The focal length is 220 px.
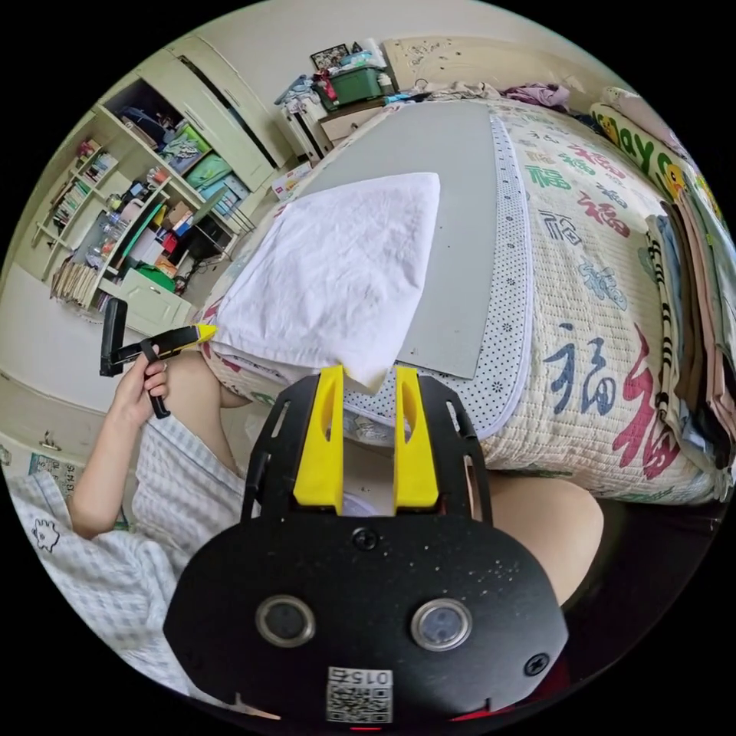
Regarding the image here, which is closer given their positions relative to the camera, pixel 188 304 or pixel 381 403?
pixel 381 403

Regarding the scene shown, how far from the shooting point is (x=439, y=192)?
0.316 meters

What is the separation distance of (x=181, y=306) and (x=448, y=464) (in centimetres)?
265.1

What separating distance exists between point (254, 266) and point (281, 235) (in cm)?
8.7

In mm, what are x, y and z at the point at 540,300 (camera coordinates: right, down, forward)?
(235, -105, 234)

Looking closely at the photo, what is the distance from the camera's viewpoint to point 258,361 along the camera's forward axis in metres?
0.342

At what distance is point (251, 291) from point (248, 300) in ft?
0.068

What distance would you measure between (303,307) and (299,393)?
9.40 inches

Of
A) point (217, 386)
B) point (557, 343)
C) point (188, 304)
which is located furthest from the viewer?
point (188, 304)

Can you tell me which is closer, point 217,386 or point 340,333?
point 340,333

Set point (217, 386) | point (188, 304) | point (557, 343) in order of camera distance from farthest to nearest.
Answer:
point (188, 304) > point (217, 386) > point (557, 343)

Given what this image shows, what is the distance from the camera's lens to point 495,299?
0.243m

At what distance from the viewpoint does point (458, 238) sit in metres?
0.277

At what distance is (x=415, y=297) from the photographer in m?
0.252

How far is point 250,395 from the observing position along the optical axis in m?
0.491

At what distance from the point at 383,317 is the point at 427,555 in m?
0.244

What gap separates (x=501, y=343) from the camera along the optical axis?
9.04 inches

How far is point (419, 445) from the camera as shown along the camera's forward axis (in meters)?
0.075

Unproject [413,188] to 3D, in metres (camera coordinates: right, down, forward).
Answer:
(0.075, -0.330, 0.292)

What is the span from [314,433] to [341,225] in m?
0.386

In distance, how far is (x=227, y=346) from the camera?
14.48 inches

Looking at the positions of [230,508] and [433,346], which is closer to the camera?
[433,346]

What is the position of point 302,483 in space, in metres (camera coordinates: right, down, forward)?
(-0.022, 0.035, 0.063)
